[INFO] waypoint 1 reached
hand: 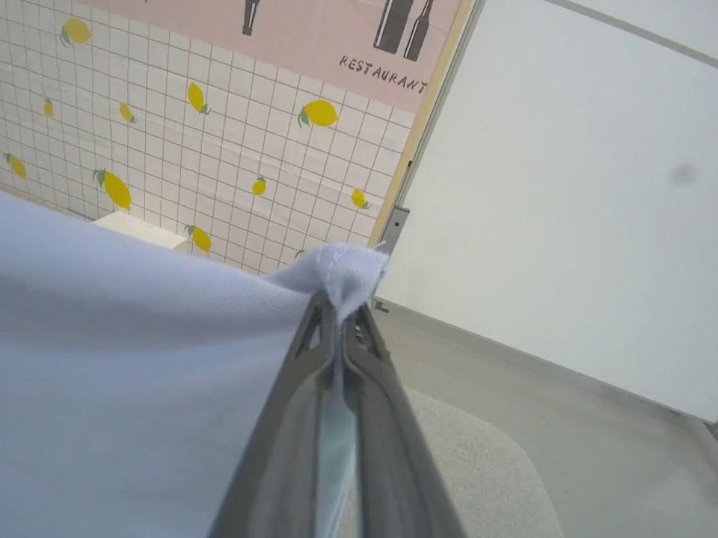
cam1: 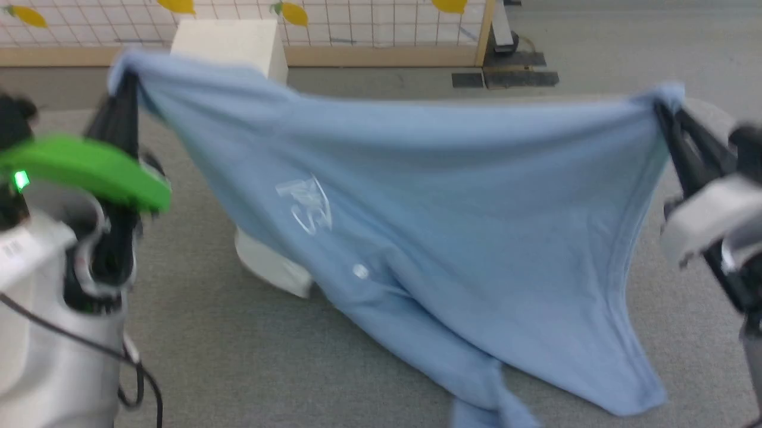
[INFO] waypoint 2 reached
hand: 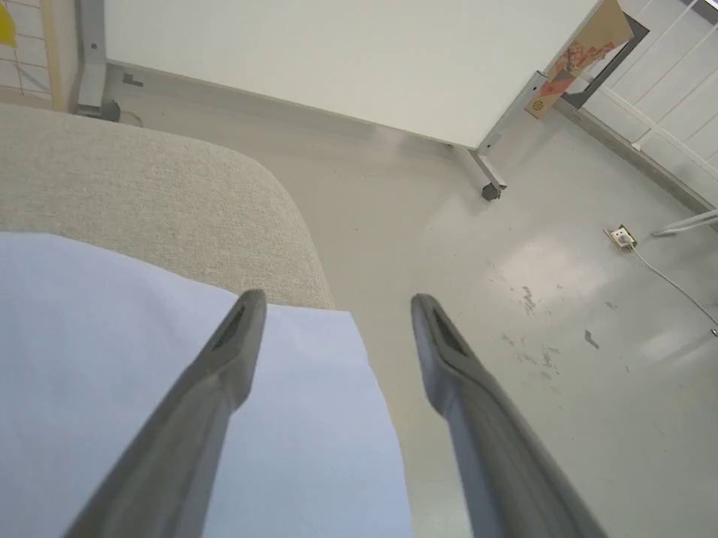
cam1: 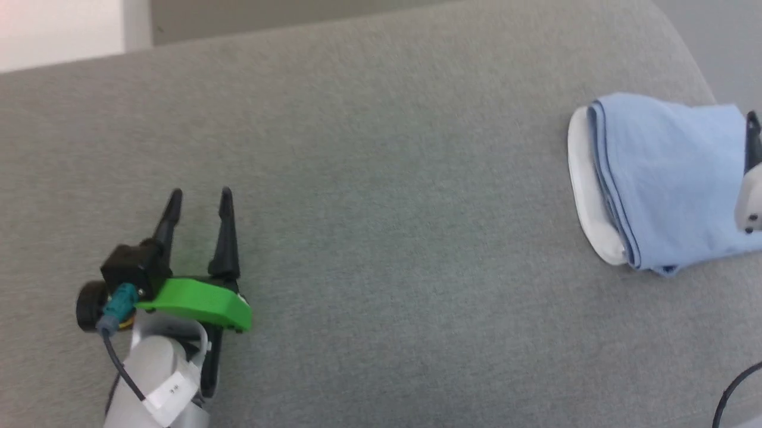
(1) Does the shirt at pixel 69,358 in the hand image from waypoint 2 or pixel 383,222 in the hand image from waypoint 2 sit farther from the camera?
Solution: pixel 383,222 in the hand image from waypoint 2
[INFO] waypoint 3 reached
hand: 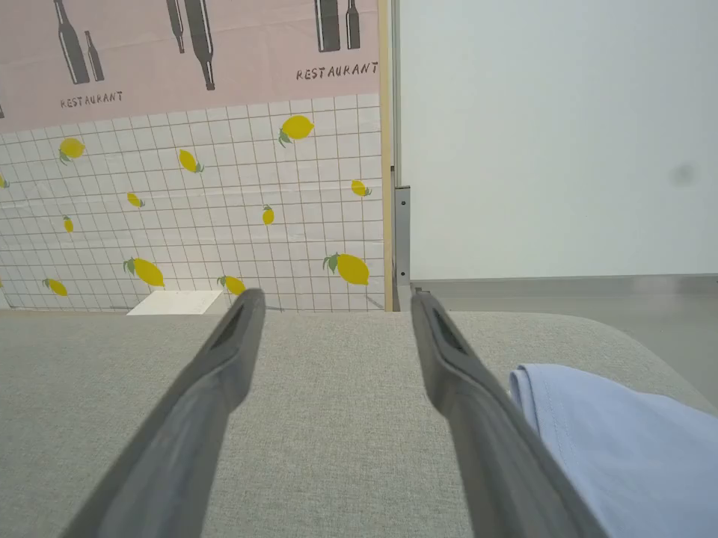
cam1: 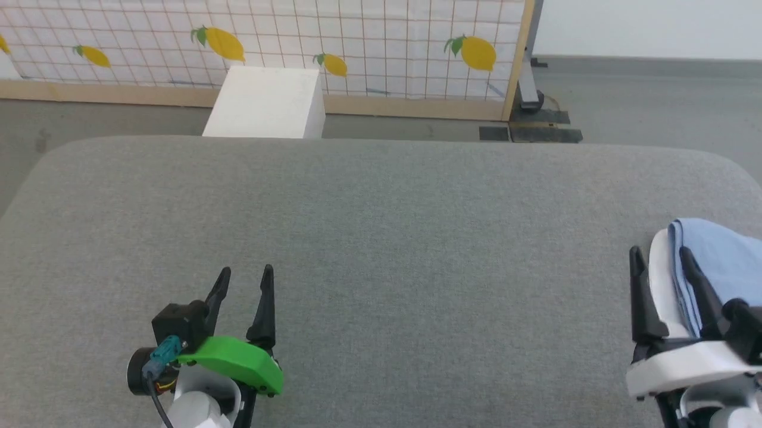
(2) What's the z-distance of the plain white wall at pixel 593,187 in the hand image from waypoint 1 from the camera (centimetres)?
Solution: 89.0
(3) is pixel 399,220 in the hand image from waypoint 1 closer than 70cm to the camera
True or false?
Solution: False
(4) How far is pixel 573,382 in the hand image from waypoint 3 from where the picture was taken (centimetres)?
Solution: 27.3
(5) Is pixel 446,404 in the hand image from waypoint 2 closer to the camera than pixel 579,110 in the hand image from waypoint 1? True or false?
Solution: True
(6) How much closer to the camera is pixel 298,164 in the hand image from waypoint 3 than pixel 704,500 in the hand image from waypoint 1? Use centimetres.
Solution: 16.4
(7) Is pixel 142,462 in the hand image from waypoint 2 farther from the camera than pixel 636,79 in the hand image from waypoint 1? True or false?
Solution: False
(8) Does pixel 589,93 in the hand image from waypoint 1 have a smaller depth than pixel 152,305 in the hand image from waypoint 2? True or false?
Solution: False
